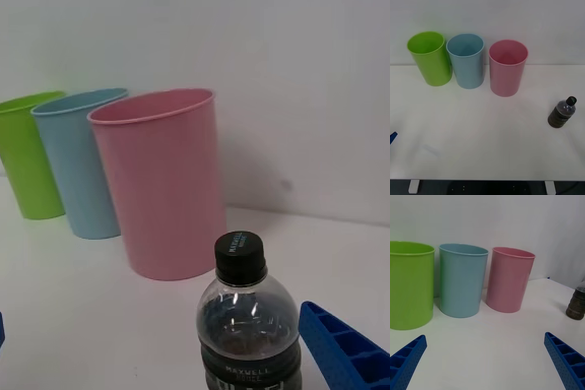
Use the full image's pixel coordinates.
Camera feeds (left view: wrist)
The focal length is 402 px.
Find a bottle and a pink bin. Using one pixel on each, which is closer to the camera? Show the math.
Bottle: pixel (250, 365), depth: about 24.5 cm
Pink bin: pixel (165, 182), depth: about 46.9 cm
Compare the depths: 24.5 < 46.9
Closer to the camera: bottle
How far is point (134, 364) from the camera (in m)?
0.411
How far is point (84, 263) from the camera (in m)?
0.611
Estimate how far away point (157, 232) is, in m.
0.501
